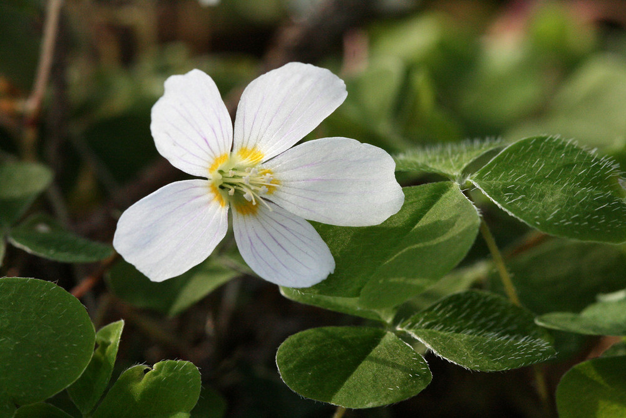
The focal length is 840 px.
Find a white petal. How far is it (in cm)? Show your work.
Location: (337, 182)
Endpoints: (263, 165), (402, 192)
Size in pixels = sqrt((402 - 263)^2 + (192 - 165)^2) = 142 px
True size ≈ 1.2 cm
Depth = focal length * true size / size in pixels = 840 * 1.2 / 142 = 7.1 cm
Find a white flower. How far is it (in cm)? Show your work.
Location: (256, 178)
Endpoints: (123, 213), (386, 153)
Size in pixels = sqrt((386 - 123)^2 + (213 - 153)^2) = 270 px
True size ≈ 2.3 cm
Depth = focal length * true size / size in pixels = 840 * 2.3 / 270 = 7.2 cm
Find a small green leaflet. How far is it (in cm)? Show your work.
Location: (400, 248)
Endpoints: (304, 292), (474, 208)
Size in pixels = sqrt((474 - 304)^2 + (292 - 208)^2) = 190 px
True size ≈ 1.6 cm
Depth = focal length * true size / size in pixels = 840 * 1.6 / 190 = 7.1 cm
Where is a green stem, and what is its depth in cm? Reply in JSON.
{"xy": [499, 264], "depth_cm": 7.9}
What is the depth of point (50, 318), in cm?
7.0
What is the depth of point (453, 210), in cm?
7.2
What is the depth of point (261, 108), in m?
0.073
